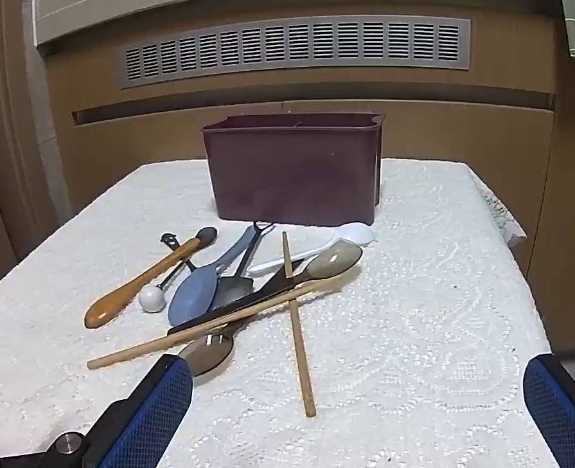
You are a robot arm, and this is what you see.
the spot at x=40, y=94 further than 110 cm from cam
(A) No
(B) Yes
(A)
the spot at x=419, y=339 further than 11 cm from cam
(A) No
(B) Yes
(B)
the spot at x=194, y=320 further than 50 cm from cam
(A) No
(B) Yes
(A)
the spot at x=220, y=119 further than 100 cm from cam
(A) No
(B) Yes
(A)
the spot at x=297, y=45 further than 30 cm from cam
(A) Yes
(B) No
(A)
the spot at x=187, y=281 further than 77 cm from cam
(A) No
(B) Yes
(A)
